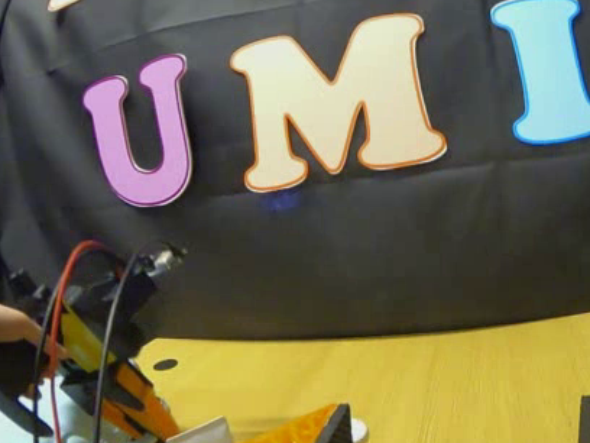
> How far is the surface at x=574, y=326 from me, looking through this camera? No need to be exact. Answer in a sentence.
Seen from the camera, the surface at x=574, y=326 lies at a depth of 69 cm.
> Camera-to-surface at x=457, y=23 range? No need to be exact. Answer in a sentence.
The camera is separated from the surface at x=457, y=23 by 75 cm.
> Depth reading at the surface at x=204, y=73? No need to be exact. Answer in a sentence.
Looking through the camera, the surface at x=204, y=73 is about 92 cm away.
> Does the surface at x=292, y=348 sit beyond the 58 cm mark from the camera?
yes
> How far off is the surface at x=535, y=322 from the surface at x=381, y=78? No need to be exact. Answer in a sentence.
The surface at x=535, y=322 lies at a distance from the surface at x=381, y=78 of about 59 cm.
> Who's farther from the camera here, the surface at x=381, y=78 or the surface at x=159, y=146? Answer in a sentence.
Of the surface at x=381, y=78 and the surface at x=159, y=146, the camera is farther from the surface at x=159, y=146.
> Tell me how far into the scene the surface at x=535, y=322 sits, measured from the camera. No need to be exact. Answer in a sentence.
The estimated depth of the surface at x=535, y=322 from the camera is 75 cm.
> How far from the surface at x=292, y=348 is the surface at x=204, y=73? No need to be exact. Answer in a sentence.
The segment joining the surface at x=204, y=73 and the surface at x=292, y=348 has a length of 65 cm.
